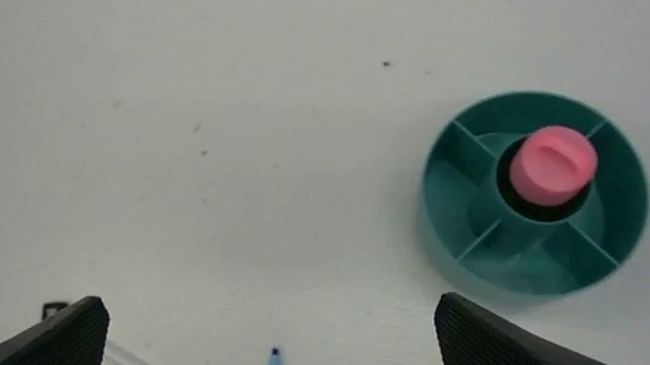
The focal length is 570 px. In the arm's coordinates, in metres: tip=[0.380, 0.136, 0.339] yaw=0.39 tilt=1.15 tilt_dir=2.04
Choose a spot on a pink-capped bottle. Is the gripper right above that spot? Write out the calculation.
Pink-capped bottle: pixel (551, 163)
Going straight down, the gripper lands at: (343, 348)
Offset right in the picture ≈ 0.133 m
Offset up in the picture ≈ 0.097 m
Picture right, in the arm's axes = (cos(yaw), sin(yaw)) = (cos(0.39), sin(0.39)) = (0.925, 0.380)
Picture up, in the arm's axes = (-sin(yaw), cos(yaw)) = (-0.380, 0.925)
Move = offset right · picture right + offset up · picture up = 0.133 · (0.925, 0.380) + 0.097 · (-0.380, 0.925) = (0.086, 0.140) m
Goal = tip + move = (0.380, 0.136) + (0.086, 0.140) = (0.466, 0.276) m
Distance to move = √(0.086² + 0.140²) = 0.164 m
Lined up (within 0.02 m)? 0.164 ≥ 0.02, so no
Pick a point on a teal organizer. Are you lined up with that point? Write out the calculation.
Teal organizer: pixel (454, 232)
Going straight down, the gripper lands at: (343, 348)
Offset right in the picture ≈ 0.089 m
Offset up in the picture ≈ 0.081 m
Picture right, in the arm's axes = (cos(yaw), sin(yaw)) = (cos(0.39), sin(0.39)) = (0.925, 0.380)
Picture up, in the arm's axes = (-sin(yaw), cos(yaw)) = (-0.380, 0.925)
Move = offset right · picture right + offset up · picture up = 0.089 · (0.925, 0.380) + 0.081 · (-0.380, 0.925) = (0.052, 0.109) m
Goal = tip + move = (0.380, 0.136) + (0.052, 0.109) = (0.432, 0.245) m
Distance to move = √(0.052² + 0.109²) = 0.121 m
Lined up (within 0.02 m)? 0.121 ≥ 0.02, so no
